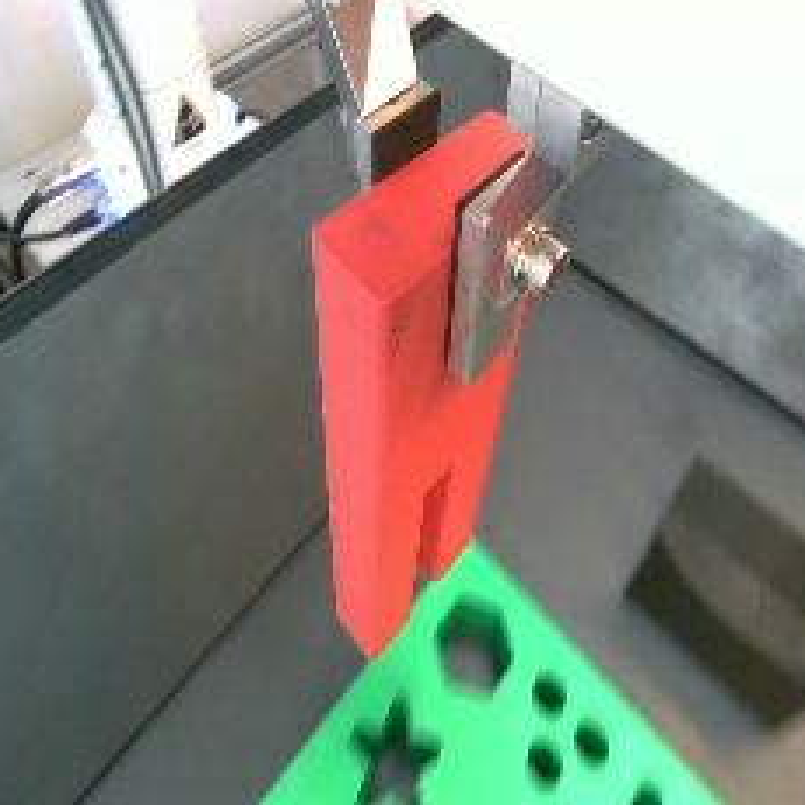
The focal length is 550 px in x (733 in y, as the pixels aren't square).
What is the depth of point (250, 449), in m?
0.421
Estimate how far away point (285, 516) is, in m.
0.439
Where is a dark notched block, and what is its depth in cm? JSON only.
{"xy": [729, 579], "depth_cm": 43.1}
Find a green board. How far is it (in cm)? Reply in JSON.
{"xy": [481, 729], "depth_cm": 33.7}
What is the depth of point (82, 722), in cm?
36.0
